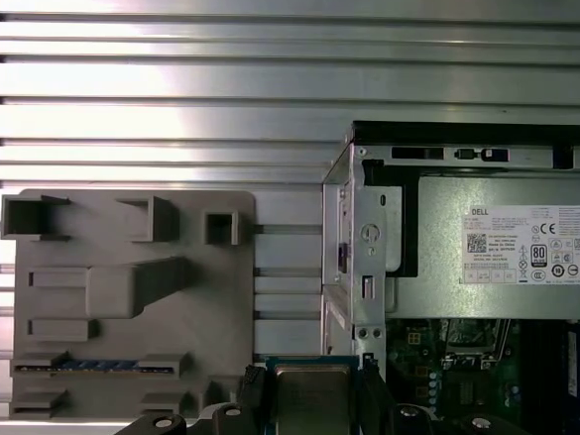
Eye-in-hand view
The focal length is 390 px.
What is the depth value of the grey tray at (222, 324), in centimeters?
36 centimeters

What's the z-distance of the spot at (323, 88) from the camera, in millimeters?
374 millimeters

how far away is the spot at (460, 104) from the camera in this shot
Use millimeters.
375 millimeters

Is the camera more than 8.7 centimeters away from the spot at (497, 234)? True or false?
true

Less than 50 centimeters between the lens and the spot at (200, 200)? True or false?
true

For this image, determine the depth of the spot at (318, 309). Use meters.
0.36 meters

